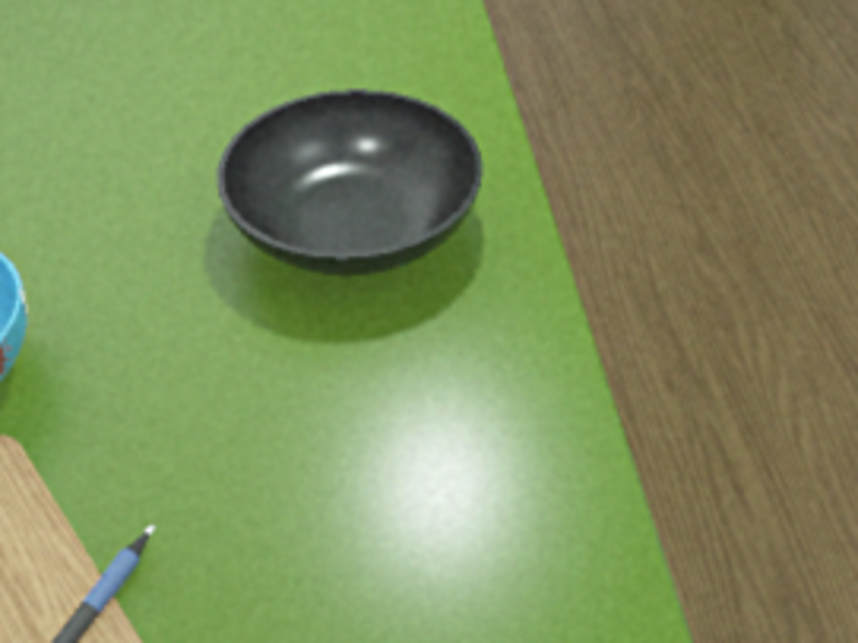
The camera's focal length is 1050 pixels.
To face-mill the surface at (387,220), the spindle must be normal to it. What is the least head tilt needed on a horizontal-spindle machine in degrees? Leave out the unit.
90
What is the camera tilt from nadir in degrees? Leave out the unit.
43
